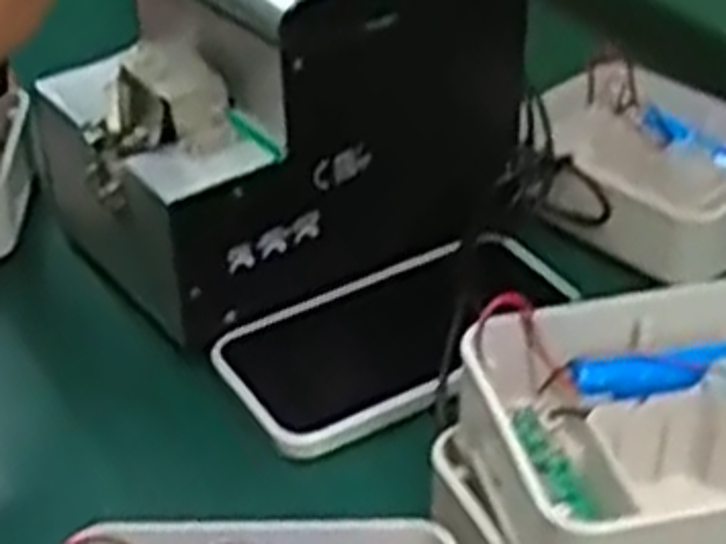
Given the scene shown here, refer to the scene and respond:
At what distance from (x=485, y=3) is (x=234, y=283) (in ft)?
0.506

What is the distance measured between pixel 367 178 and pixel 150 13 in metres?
0.127

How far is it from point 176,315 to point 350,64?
4.84 inches

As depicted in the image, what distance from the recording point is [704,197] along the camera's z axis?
0.620 meters

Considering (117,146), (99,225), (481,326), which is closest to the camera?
(481,326)

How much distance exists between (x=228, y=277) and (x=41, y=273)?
132 mm

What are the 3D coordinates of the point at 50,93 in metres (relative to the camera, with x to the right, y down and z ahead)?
(-0.135, -0.077, 0.585)

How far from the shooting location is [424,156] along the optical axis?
58.2cm

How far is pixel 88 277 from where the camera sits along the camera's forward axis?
0.641 m

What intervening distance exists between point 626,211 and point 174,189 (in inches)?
8.28

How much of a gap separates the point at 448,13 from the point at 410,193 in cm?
7.9

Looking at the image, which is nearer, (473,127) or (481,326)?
(481,326)

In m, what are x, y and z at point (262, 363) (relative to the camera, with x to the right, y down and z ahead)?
(-0.043, 0.039, 0.585)

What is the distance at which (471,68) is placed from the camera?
57.1 centimetres

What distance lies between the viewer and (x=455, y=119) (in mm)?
578

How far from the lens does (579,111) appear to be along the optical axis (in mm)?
685

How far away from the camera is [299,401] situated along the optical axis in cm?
60.1

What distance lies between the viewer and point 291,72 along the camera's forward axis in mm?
523

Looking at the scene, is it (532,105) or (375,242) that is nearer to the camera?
(375,242)

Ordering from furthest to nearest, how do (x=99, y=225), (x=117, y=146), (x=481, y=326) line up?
(x=99, y=225)
(x=117, y=146)
(x=481, y=326)

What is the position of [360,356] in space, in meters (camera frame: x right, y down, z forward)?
(-0.001, 0.038, 0.607)

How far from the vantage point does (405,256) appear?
1.969 ft

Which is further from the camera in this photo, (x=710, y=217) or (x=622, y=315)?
(x=710, y=217)
